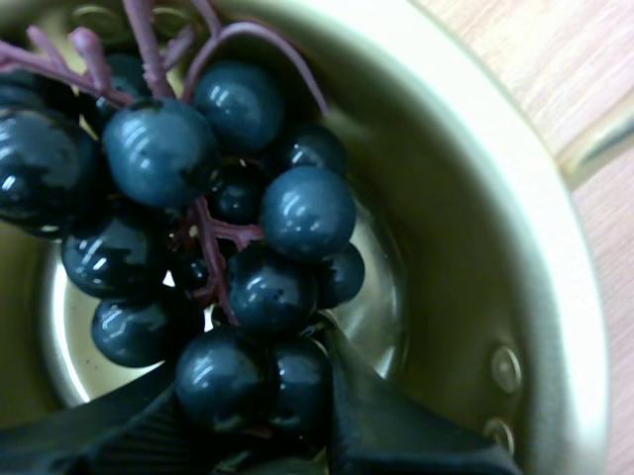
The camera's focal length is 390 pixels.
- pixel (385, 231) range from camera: 12.7 centimeters
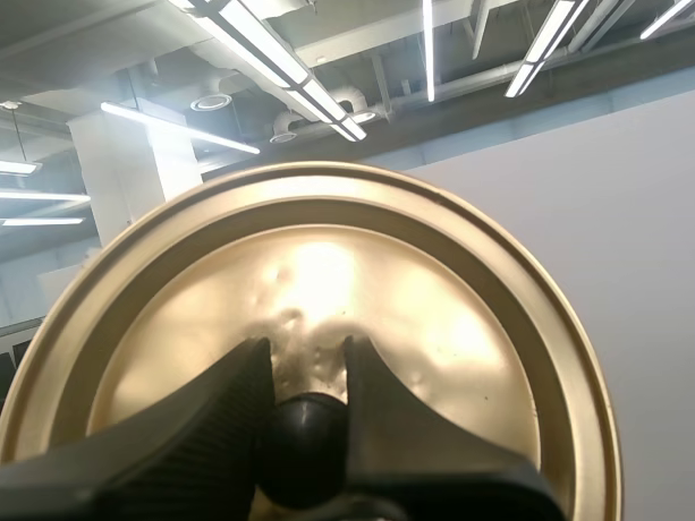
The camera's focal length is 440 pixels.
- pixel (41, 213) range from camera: 429.7 centimeters
